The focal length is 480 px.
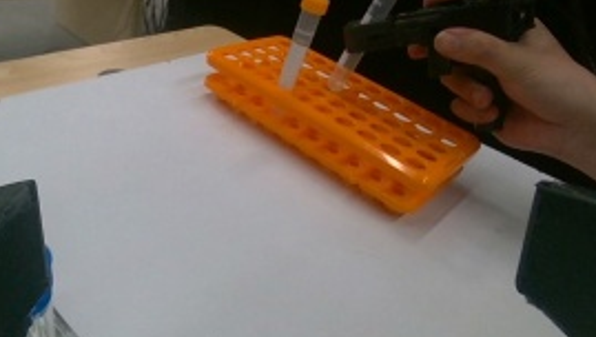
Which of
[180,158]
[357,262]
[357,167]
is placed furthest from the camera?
[357,167]

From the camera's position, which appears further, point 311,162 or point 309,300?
point 311,162

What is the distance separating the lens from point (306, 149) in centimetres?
42.6

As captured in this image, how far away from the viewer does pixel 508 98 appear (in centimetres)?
42.0

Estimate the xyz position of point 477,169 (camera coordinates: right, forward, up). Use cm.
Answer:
(18.0, 52.1, -0.2)

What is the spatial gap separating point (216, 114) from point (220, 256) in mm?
191

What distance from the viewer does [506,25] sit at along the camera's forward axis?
0.378 meters

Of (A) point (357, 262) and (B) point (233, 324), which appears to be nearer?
(B) point (233, 324)

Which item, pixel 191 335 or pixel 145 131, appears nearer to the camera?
pixel 191 335

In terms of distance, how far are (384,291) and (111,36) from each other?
72.23 inches

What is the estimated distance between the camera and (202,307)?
0.271m

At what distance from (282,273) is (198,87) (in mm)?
256

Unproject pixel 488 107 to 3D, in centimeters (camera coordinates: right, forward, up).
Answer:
(15.4, 42.3, 4.9)

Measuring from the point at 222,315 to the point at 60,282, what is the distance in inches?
3.70

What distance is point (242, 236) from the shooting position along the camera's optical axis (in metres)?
0.332

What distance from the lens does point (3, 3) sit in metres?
2.109

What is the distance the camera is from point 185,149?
1.305 ft

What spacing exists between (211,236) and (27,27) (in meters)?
2.112

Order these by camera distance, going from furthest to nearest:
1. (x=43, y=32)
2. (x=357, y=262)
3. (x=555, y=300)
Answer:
(x=43, y=32) → (x=357, y=262) → (x=555, y=300)

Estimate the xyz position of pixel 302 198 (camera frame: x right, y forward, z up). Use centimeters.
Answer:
(0.2, 39.0, -2.4)

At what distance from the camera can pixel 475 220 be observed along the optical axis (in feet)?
1.439

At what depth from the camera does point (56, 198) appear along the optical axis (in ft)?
0.998

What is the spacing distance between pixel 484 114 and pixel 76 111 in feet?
1.133
